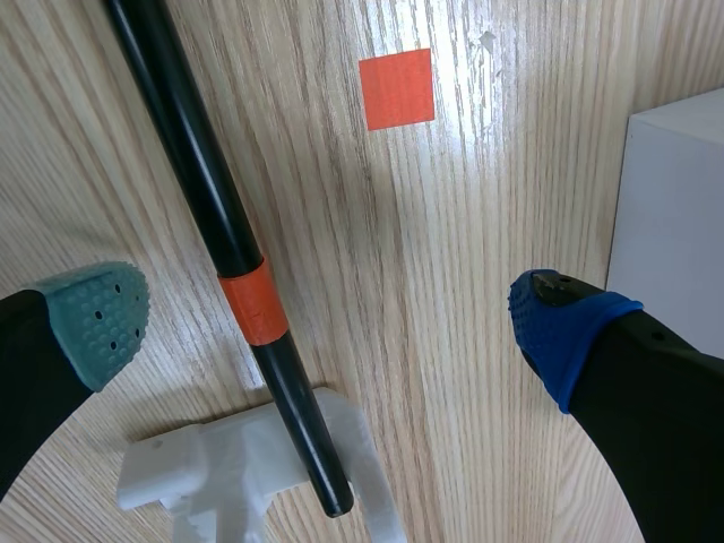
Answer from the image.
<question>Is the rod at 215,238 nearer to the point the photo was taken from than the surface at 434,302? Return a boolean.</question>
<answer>True</answer>
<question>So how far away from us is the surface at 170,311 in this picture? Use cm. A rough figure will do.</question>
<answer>14</answer>
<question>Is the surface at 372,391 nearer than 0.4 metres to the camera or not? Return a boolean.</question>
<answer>True</answer>
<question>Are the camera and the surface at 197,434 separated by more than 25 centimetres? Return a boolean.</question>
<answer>False</answer>
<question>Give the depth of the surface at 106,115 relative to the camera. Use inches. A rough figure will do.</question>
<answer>4</answer>
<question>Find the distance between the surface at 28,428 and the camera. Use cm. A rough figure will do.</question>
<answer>8</answer>
